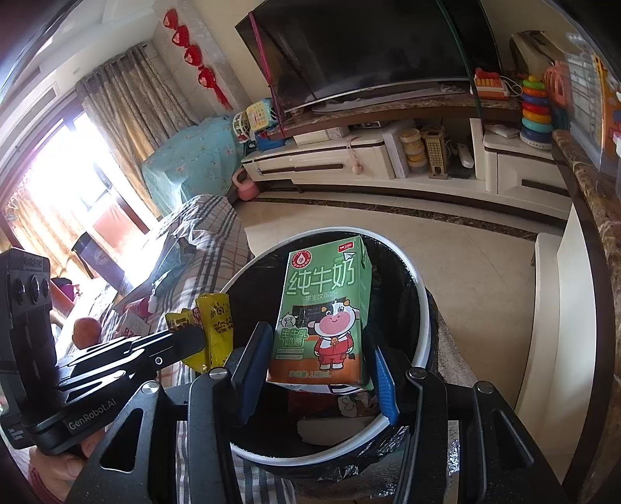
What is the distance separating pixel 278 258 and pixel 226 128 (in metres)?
1.755

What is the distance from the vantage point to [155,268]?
38.4 centimetres

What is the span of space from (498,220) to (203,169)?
1.805 metres

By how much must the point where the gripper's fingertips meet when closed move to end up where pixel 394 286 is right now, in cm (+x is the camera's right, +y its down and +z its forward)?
(6.4, -2.0, 5.9)

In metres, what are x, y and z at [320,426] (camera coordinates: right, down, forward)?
(0.005, 0.162, 0.202)

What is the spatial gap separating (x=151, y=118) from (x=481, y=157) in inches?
109.80

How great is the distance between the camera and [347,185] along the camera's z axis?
3.903 feet

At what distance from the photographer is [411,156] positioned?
86.2 centimetres

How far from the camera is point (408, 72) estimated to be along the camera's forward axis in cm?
68.1

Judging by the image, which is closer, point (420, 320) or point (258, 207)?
point (420, 320)

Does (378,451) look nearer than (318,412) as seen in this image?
Yes

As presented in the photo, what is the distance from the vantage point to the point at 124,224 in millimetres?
2046

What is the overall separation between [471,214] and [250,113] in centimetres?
144.5

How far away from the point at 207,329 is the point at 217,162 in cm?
174.4

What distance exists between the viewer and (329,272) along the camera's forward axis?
5.12 inches

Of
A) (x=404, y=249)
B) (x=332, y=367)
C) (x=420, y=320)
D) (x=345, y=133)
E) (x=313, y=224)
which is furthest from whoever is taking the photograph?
(x=313, y=224)

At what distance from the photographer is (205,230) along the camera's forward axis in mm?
442

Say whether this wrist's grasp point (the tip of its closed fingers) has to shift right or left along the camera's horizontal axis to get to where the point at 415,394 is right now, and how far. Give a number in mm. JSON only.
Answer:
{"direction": "right", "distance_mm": 33}

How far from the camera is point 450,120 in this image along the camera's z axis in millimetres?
793

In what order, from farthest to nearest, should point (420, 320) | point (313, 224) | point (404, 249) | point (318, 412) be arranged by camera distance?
point (313, 224), point (404, 249), point (318, 412), point (420, 320)

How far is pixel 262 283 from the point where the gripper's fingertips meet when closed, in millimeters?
136

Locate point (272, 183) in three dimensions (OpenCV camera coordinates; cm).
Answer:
(-30.9, -59.4, 163.4)

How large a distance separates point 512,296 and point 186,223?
909 millimetres

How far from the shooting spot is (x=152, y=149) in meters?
1.840

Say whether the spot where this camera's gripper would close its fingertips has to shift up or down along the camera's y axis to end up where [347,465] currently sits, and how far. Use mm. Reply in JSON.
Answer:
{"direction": "down", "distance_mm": 79}

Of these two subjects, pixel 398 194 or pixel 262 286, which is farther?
pixel 398 194

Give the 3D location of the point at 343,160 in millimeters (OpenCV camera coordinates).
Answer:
(131, -500, 1045)
